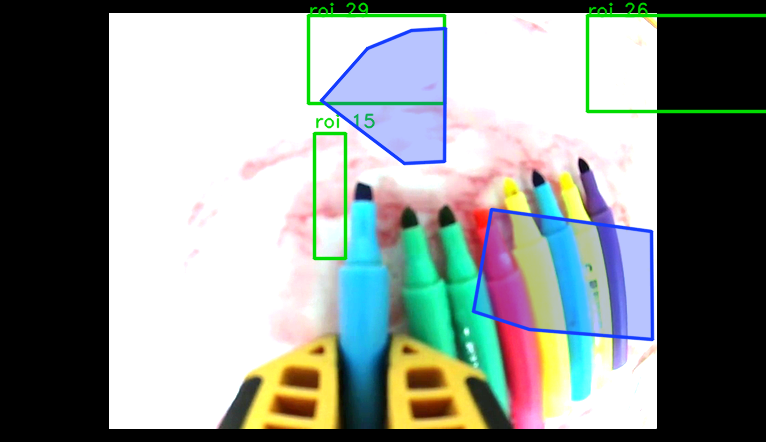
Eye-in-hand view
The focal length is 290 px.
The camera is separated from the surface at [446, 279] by 3.9 inches.
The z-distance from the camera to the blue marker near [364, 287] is 3.2 inches.
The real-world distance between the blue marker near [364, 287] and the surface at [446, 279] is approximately 1.3 inches.
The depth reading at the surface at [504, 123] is 4.2 inches.
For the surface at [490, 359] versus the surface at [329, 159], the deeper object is the surface at [329, 159].
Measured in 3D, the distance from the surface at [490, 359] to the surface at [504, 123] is 3.7 inches.
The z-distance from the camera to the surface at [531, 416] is 3.0 inches.
